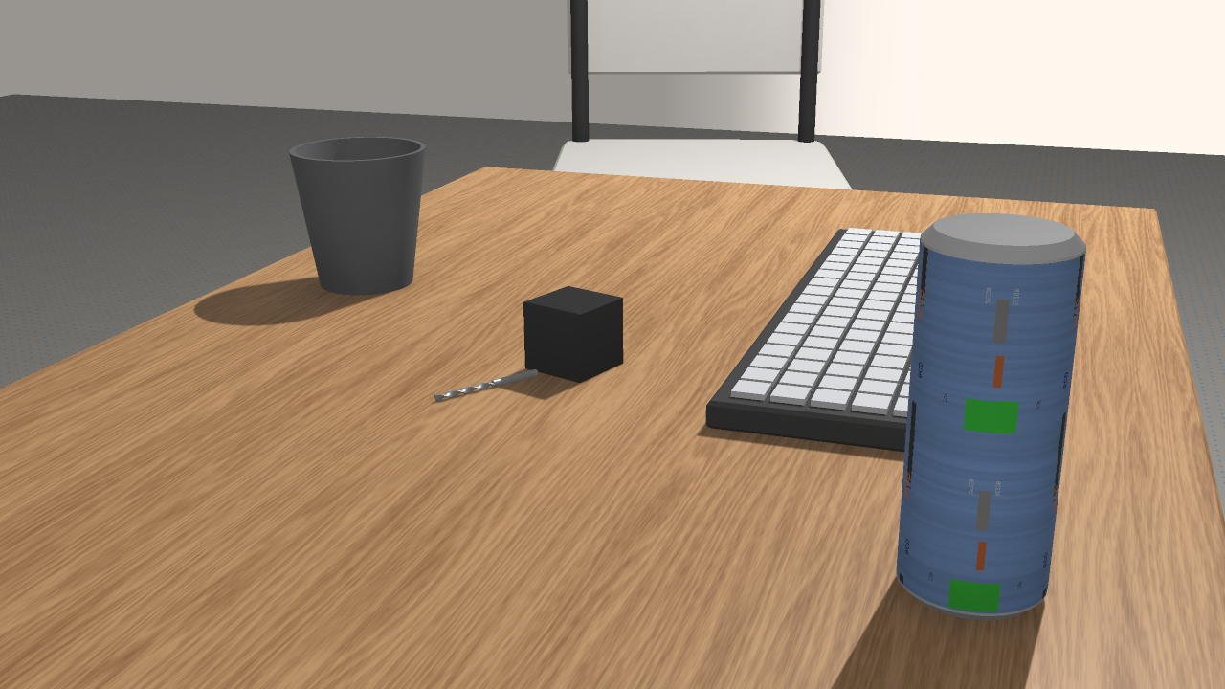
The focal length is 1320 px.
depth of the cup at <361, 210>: 812 millimeters
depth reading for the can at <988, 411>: 431 millimeters
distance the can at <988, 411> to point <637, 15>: 1830 millimeters
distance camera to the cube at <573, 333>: 678 millimeters
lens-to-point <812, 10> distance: 2145 millimeters
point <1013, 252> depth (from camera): 415 millimeters
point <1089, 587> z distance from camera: 481 millimeters
